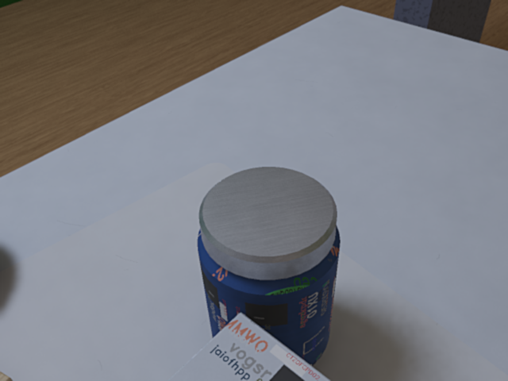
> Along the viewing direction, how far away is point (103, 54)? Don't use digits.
two hundred centimetres
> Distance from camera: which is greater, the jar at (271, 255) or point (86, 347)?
point (86, 347)
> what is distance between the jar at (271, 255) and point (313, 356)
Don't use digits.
nine centimetres
